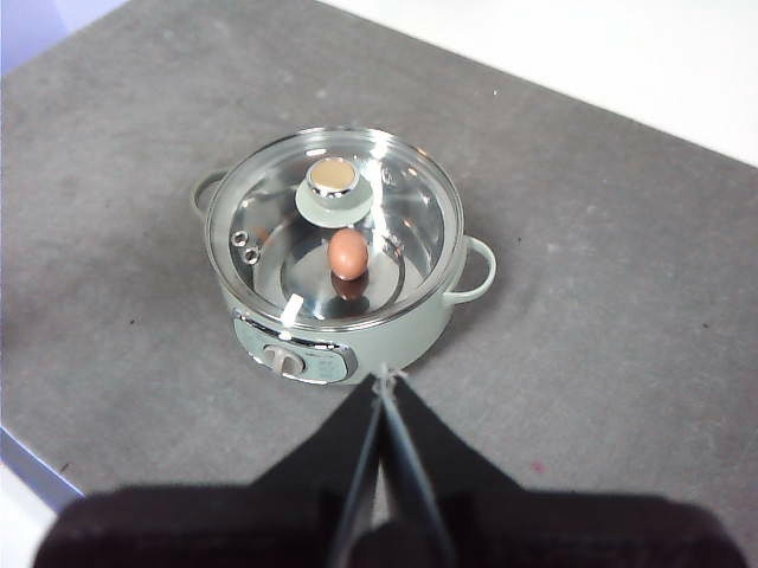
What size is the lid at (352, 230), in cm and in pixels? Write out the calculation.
Actual size ~ 23.6 cm
Edges: (206, 230), (462, 230)
Size in the image = 462 - 206 = 256 px
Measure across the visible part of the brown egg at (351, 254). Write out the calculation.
Actual size ~ 3.9 cm
Edges: (328, 254), (367, 254)
Size in the image = 367 - 328 = 39 px
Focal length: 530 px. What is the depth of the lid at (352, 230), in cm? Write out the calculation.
Depth = focal length * actual size / size in the image = 530 * 23.6 / 256 = 48.9 cm
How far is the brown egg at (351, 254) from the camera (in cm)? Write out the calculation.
Depth = focal length * actual size / size in the image = 530 * 3.9 / 39 = 53.0 cm
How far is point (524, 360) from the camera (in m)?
0.57
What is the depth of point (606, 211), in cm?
67.4
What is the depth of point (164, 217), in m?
0.66
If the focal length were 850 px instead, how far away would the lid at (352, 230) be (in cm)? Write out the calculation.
Depth = focal length * actual size / size in the image = 850 * 23.6 / 256 = 78.4 cm
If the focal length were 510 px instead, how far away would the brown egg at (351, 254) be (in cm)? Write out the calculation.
Depth = focal length * actual size / size in the image = 510 * 3.9 / 39 = 51.0 cm
